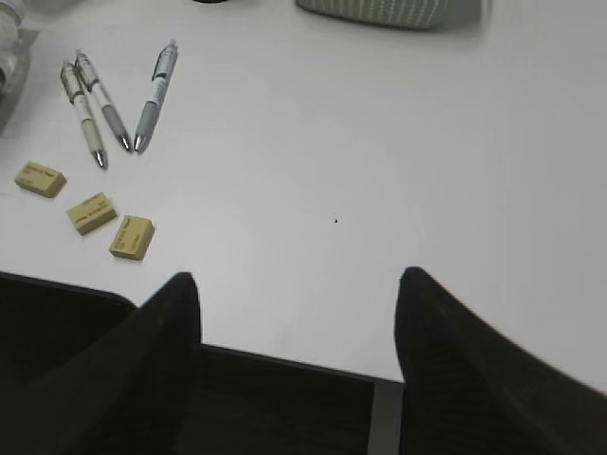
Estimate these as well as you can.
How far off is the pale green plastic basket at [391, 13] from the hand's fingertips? roughly 0.422 m
